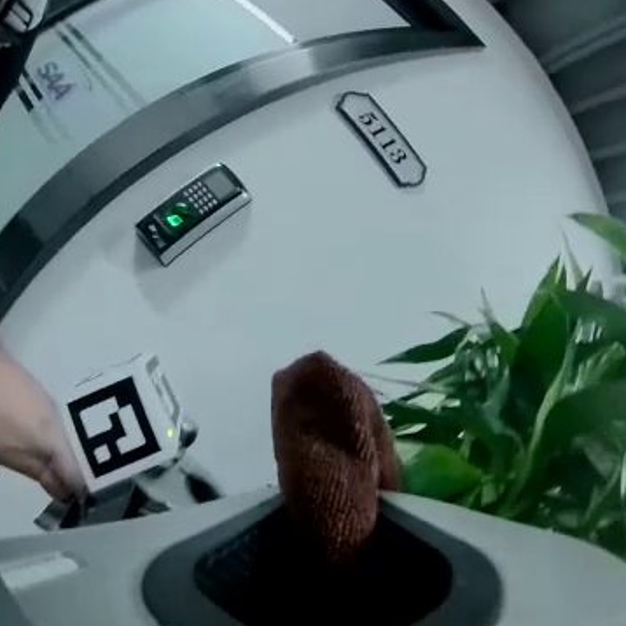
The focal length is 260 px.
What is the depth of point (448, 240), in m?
0.572
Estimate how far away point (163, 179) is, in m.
0.367
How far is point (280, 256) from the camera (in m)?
0.450
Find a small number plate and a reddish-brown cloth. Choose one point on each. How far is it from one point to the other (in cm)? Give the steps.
Small number plate: pixel (380, 137), depth ≈ 49.0 cm
Reddish-brown cloth: pixel (327, 448), depth ≈ 8.3 cm
Gap in the image plane ≈ 52.7 cm
Depth gap = 49.0 - 8.3 = 40.7 cm
Straight-line distance = √(gap in the image plane² + depth gap²) = √(52.7² + 40.7²) = 66.6 cm
